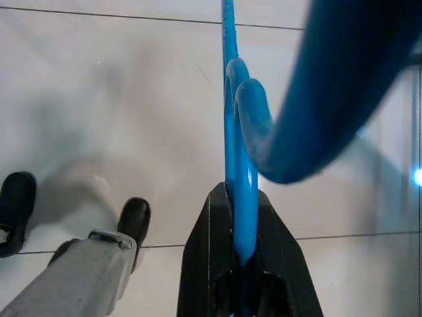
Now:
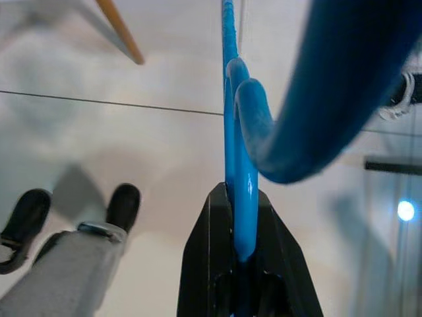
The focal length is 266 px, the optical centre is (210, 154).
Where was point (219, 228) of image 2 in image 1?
on the gripper
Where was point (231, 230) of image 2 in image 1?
on the gripper
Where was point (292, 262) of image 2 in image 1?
on the gripper
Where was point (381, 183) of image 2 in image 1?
hidden
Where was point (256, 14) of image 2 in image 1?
out of view
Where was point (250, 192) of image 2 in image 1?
moved
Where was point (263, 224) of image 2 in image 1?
on the gripper
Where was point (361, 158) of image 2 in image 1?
hidden
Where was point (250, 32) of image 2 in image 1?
out of view
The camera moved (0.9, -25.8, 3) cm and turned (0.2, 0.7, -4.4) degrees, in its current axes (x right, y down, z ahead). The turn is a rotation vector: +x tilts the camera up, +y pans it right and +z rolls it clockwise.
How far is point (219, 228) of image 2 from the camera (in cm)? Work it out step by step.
In image 1: it moves with the camera, so can't triangulate
Depth ≈ 7.3 cm
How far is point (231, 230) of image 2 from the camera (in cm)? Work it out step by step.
In image 1: it moves with the camera, so can't triangulate
Depth ≈ 7.2 cm
